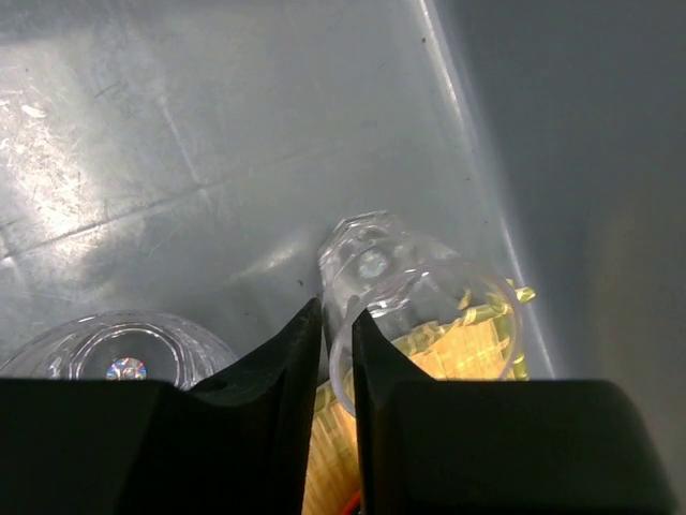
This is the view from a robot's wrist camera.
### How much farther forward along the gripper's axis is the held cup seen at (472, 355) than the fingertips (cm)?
2.1

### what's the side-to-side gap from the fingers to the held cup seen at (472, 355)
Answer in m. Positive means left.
-0.069

